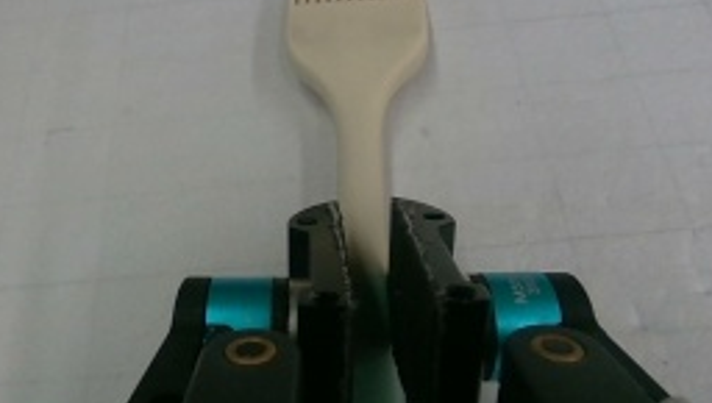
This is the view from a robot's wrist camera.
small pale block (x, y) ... small pale block not visible
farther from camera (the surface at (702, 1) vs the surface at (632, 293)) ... the surface at (702, 1)
